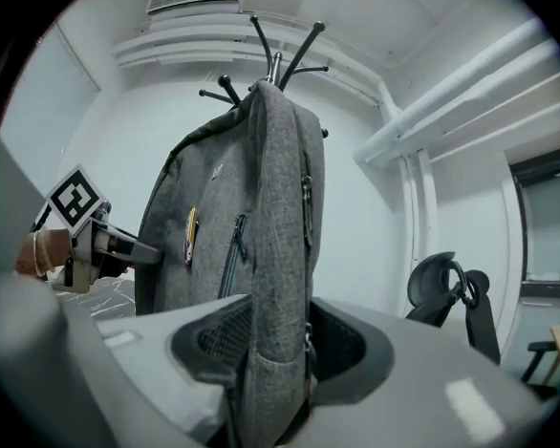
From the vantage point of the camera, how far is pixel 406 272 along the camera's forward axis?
0.88 metres

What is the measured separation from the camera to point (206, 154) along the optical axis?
20.6cm

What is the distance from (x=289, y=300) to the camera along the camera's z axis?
0.09m

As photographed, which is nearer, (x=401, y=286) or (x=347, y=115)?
(x=401, y=286)

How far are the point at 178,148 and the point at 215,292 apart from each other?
0.839 feet

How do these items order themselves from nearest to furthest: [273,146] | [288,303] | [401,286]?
[288,303], [273,146], [401,286]

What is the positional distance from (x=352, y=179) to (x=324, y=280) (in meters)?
0.92

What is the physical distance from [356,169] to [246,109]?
137.7 cm

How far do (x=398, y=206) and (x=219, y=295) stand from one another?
182.1 cm

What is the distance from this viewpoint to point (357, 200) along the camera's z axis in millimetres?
1192

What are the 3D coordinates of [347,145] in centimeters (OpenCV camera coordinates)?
(66.2, -77.6, 124.2)

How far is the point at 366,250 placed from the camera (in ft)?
3.77

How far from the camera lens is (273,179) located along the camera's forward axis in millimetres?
103

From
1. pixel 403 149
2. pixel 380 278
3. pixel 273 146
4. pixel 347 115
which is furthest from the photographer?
pixel 347 115

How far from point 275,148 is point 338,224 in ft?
3.68

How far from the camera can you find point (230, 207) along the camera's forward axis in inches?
5.94

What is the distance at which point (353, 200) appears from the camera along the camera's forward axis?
118.0 cm

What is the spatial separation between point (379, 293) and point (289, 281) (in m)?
1.55

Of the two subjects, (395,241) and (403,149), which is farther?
(395,241)

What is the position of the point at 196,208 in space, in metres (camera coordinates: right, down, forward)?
(-0.112, -0.021, 0.178)

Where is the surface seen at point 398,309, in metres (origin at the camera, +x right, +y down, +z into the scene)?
(1.100, 0.797, 0.997)

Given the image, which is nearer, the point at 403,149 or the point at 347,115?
the point at 403,149

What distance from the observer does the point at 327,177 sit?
1.15 meters
